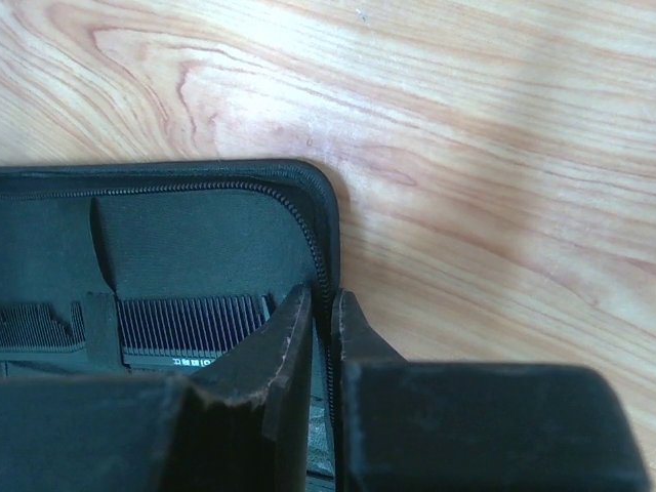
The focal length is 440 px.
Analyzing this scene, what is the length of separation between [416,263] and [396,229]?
13mm

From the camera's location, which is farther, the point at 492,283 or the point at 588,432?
the point at 492,283

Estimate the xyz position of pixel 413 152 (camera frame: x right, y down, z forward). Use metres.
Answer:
(0.026, -0.028, 0.131)

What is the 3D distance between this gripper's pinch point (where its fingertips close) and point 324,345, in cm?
1.8

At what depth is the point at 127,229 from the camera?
0.174 m

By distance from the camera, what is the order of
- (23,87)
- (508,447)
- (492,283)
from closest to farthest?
(508,447)
(492,283)
(23,87)

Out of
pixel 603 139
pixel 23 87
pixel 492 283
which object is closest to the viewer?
pixel 603 139

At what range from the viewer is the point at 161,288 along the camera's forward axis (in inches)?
6.94

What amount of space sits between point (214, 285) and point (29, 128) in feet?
0.342

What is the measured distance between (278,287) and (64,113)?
0.363 feet

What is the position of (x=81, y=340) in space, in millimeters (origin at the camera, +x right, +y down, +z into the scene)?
(-107, 41, 194)

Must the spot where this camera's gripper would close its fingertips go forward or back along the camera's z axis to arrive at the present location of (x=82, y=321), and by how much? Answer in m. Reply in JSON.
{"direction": "forward", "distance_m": 0.044}

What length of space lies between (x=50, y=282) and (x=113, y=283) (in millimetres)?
36

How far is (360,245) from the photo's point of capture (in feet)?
0.479

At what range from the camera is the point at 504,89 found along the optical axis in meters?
0.117

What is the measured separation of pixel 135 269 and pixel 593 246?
162mm

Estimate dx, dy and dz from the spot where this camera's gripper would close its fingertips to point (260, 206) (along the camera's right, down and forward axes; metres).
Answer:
(-0.022, -0.031, 0.001)

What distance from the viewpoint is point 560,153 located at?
4.60 inches

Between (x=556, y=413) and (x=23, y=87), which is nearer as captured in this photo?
(x=556, y=413)

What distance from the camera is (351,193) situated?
0.142m

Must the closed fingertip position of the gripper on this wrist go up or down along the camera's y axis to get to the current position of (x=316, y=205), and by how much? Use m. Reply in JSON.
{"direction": "up", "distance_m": 0.030}

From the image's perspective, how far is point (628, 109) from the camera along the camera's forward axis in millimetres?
108

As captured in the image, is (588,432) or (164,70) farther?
(164,70)

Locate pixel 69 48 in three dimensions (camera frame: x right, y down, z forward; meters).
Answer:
(-0.096, -0.074, 0.165)

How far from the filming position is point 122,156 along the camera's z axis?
17.1cm

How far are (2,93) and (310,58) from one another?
138 millimetres

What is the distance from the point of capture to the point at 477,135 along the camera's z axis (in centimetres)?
12.3
